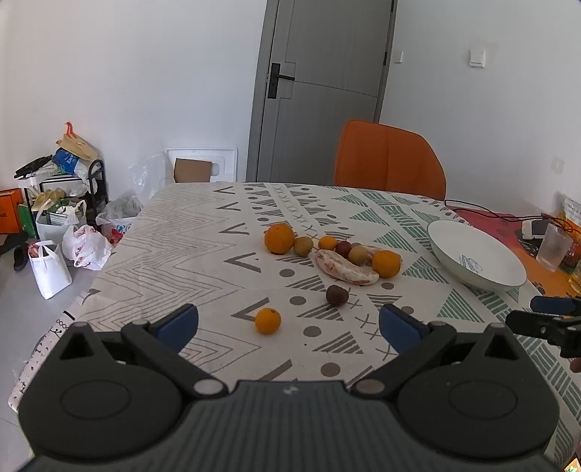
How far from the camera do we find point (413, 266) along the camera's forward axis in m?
0.383

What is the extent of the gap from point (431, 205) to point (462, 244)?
219 millimetres

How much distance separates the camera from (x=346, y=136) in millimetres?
839

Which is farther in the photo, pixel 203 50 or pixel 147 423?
pixel 203 50

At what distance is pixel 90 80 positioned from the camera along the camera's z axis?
3.933 ft

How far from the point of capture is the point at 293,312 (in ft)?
0.920

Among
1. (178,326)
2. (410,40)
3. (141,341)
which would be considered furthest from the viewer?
(410,40)

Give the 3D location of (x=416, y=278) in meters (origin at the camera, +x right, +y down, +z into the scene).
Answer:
(0.179, 0.059, 0.359)

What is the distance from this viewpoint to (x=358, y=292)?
1.053ft

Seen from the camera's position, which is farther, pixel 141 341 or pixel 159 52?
pixel 159 52

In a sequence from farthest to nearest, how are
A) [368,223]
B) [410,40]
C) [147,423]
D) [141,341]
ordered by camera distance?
[410,40] → [368,223] → [141,341] → [147,423]

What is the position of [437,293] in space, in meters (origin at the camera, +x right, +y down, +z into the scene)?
(0.200, 0.078, 0.333)

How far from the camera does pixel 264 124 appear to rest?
164.9 centimetres

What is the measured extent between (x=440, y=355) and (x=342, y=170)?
2.606ft

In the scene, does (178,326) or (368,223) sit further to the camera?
(368,223)

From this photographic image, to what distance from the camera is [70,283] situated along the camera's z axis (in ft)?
3.693

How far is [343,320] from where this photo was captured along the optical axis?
279mm

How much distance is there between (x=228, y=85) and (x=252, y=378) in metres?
1.684

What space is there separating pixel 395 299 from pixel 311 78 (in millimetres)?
1650

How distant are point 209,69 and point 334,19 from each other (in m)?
0.868

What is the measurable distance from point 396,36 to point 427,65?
45.5 centimetres

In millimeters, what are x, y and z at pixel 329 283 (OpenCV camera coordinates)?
(48, 58, 331)

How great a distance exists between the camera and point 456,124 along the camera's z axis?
1.093m
